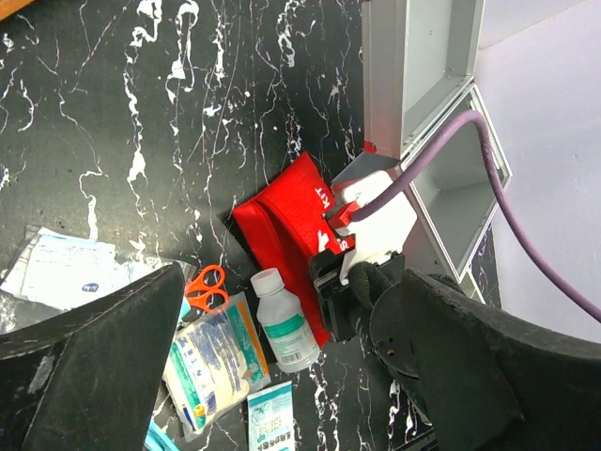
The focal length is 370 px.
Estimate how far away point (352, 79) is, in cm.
53.3
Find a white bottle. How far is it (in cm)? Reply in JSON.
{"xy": [280, 315], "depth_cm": 35.1}
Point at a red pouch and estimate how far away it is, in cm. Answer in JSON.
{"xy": [285, 227], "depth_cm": 36.7}
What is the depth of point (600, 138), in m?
0.68
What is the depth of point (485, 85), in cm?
84.2
